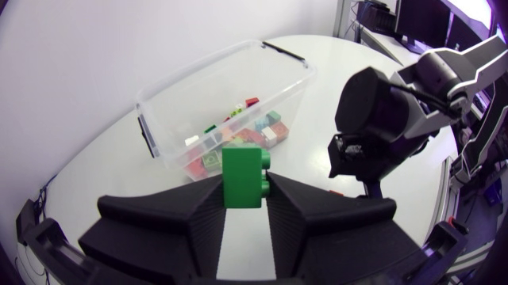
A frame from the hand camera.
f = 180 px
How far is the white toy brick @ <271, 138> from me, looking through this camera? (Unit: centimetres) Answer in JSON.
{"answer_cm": 34.6}
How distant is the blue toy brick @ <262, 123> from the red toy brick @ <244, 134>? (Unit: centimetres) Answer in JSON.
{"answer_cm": 3.6}
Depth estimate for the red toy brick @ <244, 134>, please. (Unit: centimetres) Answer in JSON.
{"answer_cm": 26.3}
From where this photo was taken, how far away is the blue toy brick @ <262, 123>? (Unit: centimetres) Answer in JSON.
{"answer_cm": 27.7}
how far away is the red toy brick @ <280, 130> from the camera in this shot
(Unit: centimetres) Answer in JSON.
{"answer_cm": 35.0}
